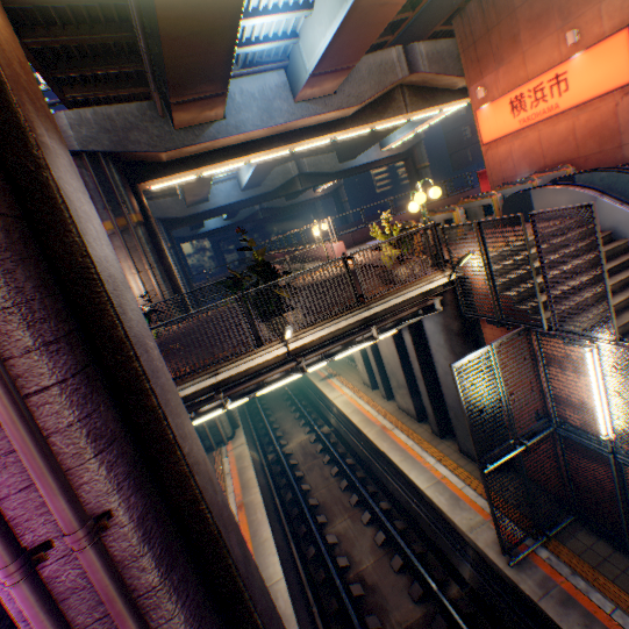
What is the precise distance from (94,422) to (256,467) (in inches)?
544

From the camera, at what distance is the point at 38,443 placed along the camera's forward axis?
132 inches

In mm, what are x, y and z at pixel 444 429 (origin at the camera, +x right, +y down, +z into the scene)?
(4616, 4034, 12977)

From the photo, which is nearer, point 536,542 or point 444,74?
point 536,542

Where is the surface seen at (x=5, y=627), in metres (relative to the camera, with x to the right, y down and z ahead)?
(-3.75, 3.81, 4.90)

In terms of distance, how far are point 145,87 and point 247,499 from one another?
15.9m

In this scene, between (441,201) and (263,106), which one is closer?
(263,106)

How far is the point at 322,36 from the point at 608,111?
10.1 meters

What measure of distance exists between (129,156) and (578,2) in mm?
17346

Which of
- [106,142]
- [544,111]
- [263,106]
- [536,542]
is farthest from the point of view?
[263,106]

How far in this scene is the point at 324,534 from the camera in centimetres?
1254

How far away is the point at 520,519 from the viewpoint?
9.08 m

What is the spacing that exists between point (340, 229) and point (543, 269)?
1718 inches

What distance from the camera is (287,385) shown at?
25759 mm

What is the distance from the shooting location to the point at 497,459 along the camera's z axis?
799 cm

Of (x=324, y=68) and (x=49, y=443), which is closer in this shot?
(x=49, y=443)

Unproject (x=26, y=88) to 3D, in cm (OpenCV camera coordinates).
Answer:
(-328, -259, 437)

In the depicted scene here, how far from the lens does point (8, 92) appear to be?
388 centimetres

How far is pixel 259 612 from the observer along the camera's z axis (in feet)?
17.9

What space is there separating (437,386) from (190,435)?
9.16m

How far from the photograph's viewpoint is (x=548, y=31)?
500 inches

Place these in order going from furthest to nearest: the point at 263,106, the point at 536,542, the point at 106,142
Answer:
the point at 263,106, the point at 106,142, the point at 536,542

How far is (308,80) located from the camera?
14.9 meters
